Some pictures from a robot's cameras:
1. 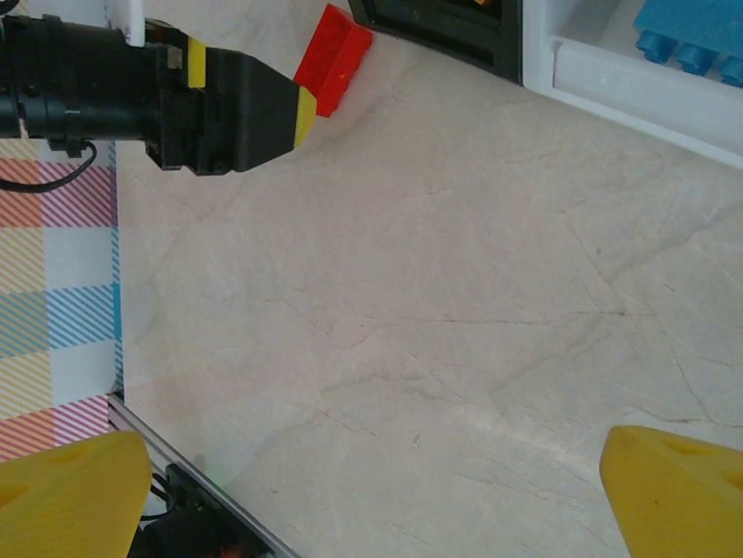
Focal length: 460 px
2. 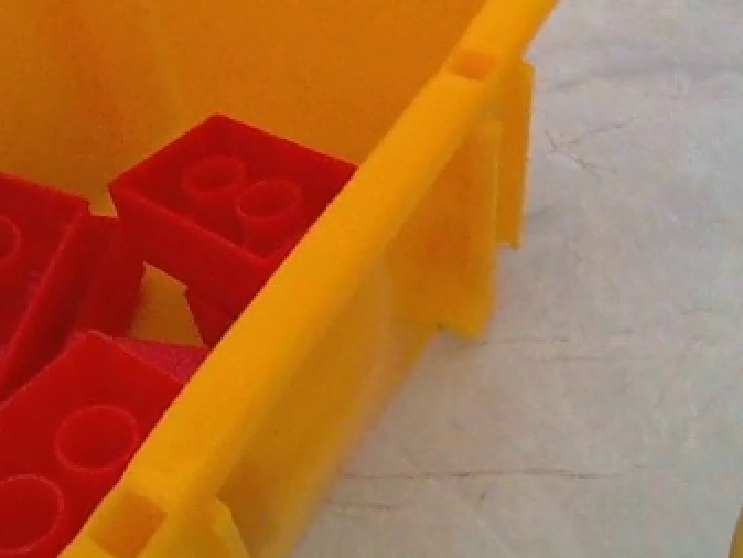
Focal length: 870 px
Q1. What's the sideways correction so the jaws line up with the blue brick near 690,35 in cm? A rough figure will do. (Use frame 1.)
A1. right: 12 centimeters

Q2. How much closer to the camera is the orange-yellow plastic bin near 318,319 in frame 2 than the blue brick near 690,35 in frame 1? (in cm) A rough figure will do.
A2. 5 centimeters

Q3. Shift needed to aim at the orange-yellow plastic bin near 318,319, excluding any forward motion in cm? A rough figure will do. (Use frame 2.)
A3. right: 0 centimeters, up: 1 centimeter

